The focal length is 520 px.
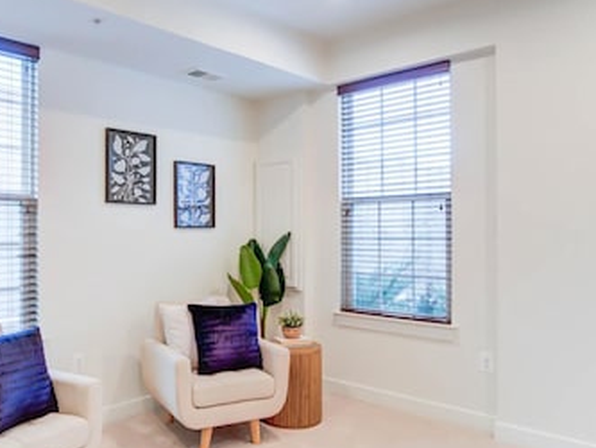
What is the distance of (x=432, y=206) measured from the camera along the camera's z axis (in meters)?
3.77

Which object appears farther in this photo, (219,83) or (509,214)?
(219,83)

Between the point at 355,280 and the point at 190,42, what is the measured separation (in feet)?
6.95

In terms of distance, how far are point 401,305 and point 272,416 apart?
126 cm

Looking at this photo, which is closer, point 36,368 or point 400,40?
point 36,368

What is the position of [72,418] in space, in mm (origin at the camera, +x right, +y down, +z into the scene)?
(-1066, 916, 2349)

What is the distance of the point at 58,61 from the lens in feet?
10.8

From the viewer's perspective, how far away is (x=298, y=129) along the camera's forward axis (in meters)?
4.38

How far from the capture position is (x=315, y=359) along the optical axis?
3.45 meters

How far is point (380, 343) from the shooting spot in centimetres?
395

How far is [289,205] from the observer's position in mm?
4373

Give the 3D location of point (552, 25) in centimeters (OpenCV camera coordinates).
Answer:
(143, -112, 319)

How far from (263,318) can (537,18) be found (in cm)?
277

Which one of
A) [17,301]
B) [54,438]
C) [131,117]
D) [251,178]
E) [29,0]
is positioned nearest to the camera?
[54,438]

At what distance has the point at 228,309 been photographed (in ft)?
11.0

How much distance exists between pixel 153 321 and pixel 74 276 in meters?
0.71

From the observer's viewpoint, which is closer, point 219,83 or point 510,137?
point 510,137

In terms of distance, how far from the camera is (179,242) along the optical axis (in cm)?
401

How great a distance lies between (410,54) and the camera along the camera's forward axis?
375cm

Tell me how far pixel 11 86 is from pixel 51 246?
3.25 ft

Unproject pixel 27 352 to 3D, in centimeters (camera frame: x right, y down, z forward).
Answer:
(-127, 60, 234)

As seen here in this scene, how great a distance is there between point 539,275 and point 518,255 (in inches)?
6.5

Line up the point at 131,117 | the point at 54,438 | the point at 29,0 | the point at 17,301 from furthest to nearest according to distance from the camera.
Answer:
the point at 131,117 > the point at 17,301 > the point at 29,0 > the point at 54,438
